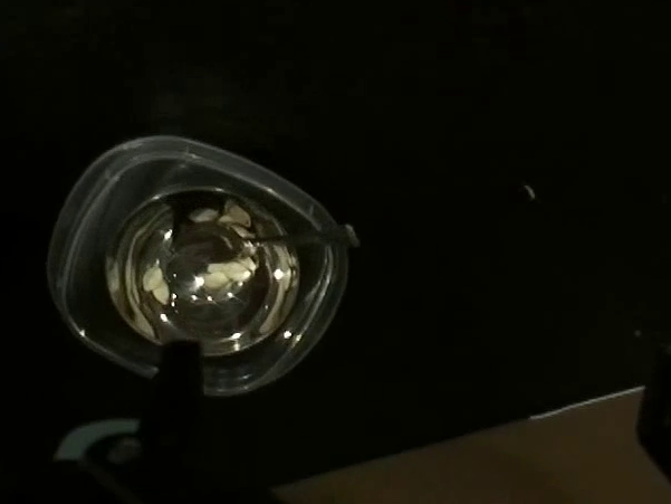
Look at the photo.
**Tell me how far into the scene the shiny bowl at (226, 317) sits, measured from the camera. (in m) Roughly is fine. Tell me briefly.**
The depth is 0.55 m.

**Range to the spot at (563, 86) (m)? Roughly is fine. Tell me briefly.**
I'd estimate 0.54 m.

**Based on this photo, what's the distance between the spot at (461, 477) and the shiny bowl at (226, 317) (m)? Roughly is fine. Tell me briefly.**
About 0.23 m.

